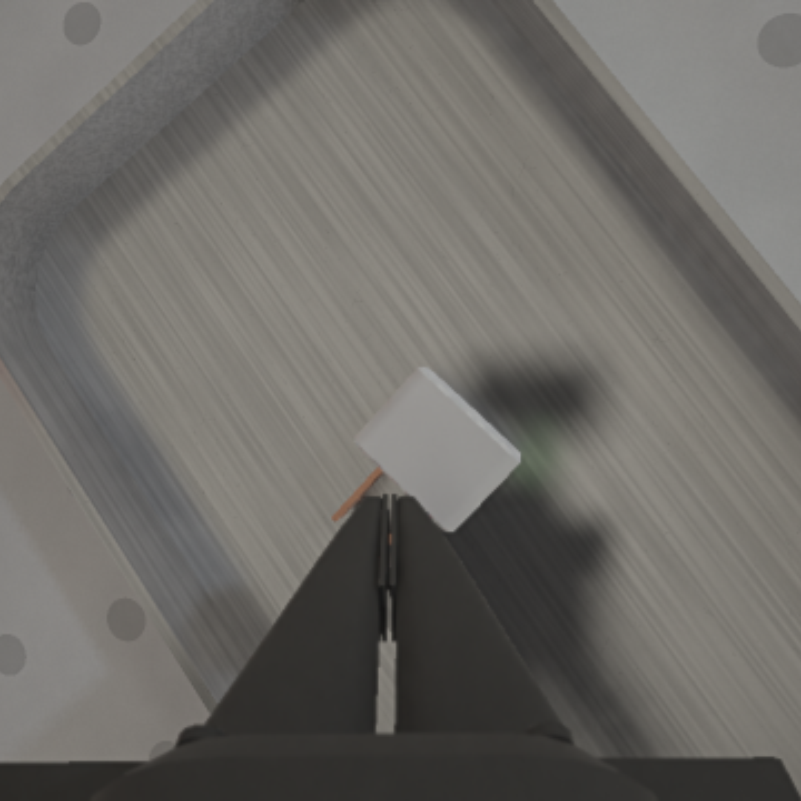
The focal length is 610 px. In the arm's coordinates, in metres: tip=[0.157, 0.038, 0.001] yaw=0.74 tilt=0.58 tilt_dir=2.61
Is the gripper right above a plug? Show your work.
Plug: pixel (434, 450)
Going straight down, the gripper lands at: (420, 494)
Gap right in the image ≈ 0.007 m
Gap up in the image ≈ 0.012 m
Image right, in the arm's axes = (cos(yaw), sin(yaw)) = (cos(0.74), sin(0.74)) = (0.738, 0.674)
Image up, in the arm's axes = (-sin(yaw), cos(yaw)) = (-0.674, 0.738)
Move = gap right × image right + gap up × image up = 0.007 × (0.738, 0.674) + 0.012 × (-0.674, 0.738) = (-0.003, 0.014) m
Goal = tip + move = (0.157, 0.038) + (-0.003, 0.014) = (0.154, 0.052) m
Length of the move = √((-0.003)² + 0.014²) = 0.014 m
Lined up (within 0.02 m)? 0.014 < 0.02, so yes
